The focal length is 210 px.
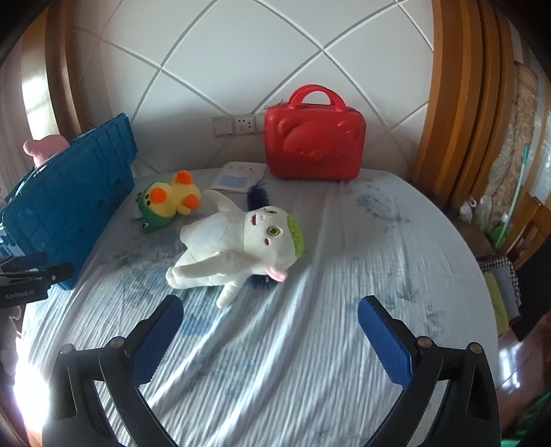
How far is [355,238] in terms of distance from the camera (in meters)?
0.48

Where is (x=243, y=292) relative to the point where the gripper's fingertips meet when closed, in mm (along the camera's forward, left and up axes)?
(267, 55, -73)

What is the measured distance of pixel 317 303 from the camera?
1.219ft

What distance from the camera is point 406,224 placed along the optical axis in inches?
20.04

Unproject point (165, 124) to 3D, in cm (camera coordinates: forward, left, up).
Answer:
(72.0, 44.3, 46.2)

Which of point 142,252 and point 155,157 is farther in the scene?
point 155,157

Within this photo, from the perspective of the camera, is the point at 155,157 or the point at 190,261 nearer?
the point at 190,261

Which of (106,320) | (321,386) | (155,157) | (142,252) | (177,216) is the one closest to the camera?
(321,386)

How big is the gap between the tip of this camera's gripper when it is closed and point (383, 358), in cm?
7.6

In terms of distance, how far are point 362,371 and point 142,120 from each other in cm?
109.2

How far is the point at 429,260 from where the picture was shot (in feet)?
1.36

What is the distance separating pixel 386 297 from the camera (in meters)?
0.36

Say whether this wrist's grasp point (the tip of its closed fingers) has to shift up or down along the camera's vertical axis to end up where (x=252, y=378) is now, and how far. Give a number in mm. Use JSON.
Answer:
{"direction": "down", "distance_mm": 192}

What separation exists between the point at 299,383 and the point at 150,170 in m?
1.02

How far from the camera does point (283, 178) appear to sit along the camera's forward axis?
0.67m

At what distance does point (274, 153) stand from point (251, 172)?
14.0 cm

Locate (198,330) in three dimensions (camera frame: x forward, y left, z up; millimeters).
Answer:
(341, 133, -174)

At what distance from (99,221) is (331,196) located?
726 mm

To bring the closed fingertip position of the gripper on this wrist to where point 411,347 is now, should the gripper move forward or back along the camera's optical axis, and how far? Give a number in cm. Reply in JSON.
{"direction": "back", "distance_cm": 6.6}

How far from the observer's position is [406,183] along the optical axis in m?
0.66

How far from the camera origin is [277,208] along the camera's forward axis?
0.41m

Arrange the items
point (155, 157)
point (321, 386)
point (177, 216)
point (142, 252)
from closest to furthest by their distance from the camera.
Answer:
point (321, 386) → point (142, 252) → point (177, 216) → point (155, 157)

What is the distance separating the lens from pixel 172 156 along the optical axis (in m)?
0.83

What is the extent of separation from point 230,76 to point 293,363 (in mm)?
858

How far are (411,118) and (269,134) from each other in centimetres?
63.2

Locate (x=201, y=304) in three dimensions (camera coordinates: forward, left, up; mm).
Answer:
(380, 136, -133)

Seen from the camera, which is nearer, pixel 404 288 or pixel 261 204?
pixel 404 288
